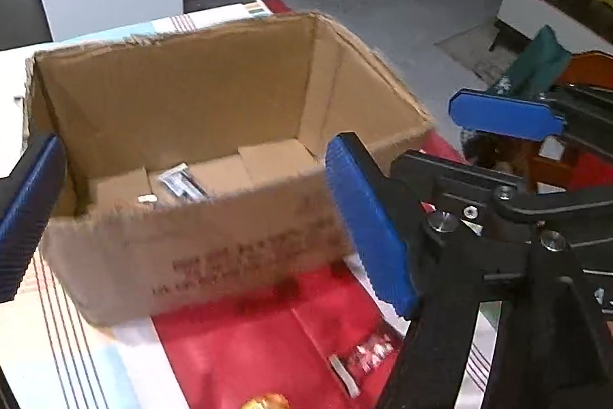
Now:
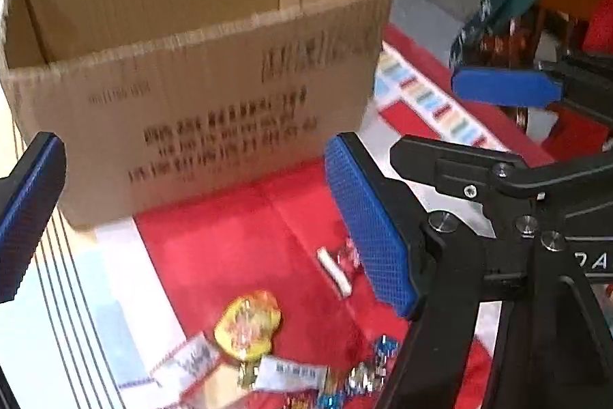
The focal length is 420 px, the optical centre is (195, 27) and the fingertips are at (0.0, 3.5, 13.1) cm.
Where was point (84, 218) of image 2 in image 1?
[102, 317]
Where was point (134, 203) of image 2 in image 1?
[154, 307]
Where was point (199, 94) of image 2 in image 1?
[231, 231]
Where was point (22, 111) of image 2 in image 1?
[51, 248]
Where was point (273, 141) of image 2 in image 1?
[297, 257]
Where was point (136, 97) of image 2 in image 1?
[166, 239]
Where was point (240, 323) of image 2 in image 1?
out of view
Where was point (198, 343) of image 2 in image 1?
out of view
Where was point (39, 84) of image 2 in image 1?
[72, 232]
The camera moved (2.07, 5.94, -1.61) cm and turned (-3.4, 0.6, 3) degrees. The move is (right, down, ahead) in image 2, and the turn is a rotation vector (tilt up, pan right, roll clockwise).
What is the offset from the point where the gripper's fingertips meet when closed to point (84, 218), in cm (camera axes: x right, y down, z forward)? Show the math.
In image 1: (102, 317)
Lens distortion: too large to triangulate
Depth: about 26.4 cm
Right of the camera: about -7.7 cm
Down from the camera: about 13.2 cm
From the fingertips = (right, down, depth) - fingertips = (-7.7, 13.2, 26.4) - (0.0, 3.5, 13.1) = (-7.7, 9.7, 13.3) cm
Between the fingers? no
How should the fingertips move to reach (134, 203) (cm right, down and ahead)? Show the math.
In image 1: (154, 307)
Lens distortion: too large to triangulate
Depth: about 27.0 cm
Right of the camera: about -4.2 cm
Down from the camera: about 12.1 cm
From the fingertips = (right, down, depth) - fingertips = (-4.2, 12.1, 27.0) - (0.0, 3.5, 13.1) = (-4.2, 8.6, 13.9) cm
Between the fingers? no
